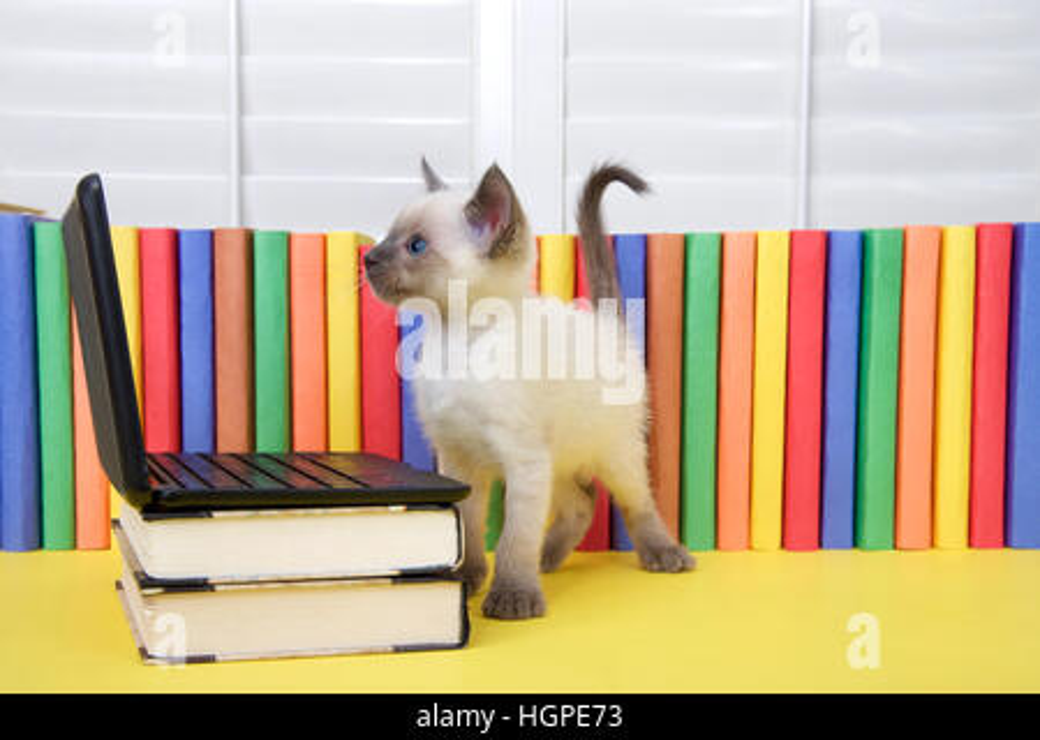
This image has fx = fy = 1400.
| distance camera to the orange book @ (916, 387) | 91.3 cm |
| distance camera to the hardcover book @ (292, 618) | 70.6 cm |
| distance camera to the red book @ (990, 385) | 91.6 cm |
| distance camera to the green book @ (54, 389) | 89.6 cm |
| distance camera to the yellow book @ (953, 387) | 91.5 cm |
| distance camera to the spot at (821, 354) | 91.5 cm |
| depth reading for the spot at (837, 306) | 91.0 cm |
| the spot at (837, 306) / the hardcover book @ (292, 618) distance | 41.6 cm |
